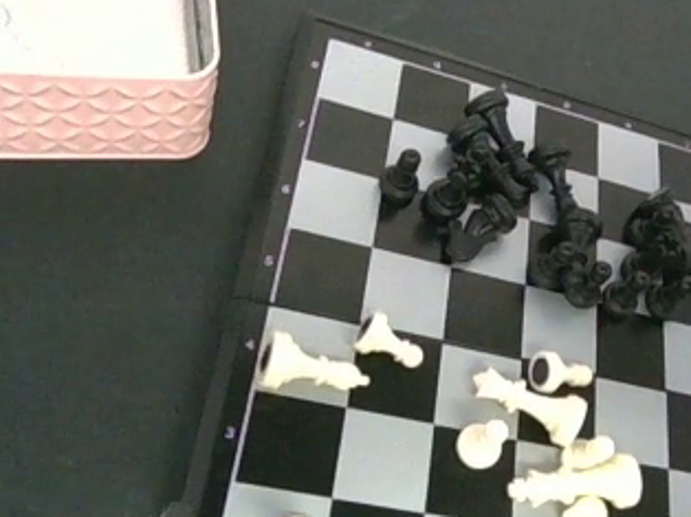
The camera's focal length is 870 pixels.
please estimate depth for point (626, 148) From the viewpoint of this photo, point (626, 148) is 38.5 centimetres away.
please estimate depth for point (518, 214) From the viewpoint of this photo, point (518, 214) is 35.3 centimetres away.
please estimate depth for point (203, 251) From the viewpoint of this photo, point (203, 251) is 33.3 centimetres away.
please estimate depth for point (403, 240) From the viewpoint of this photo, point (403, 240) is 33.6 centimetres away.
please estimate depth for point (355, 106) From the viewpoint of this photo, point (355, 106) is 36.1 centimetres away.
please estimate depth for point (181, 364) From the viewpoint of this photo, point (181, 364) is 31.1 centimetres away.
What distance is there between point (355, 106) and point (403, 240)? The direct distance between point (355, 106) and point (403, 240) works out to 6.4 centimetres.
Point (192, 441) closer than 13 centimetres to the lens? Nope
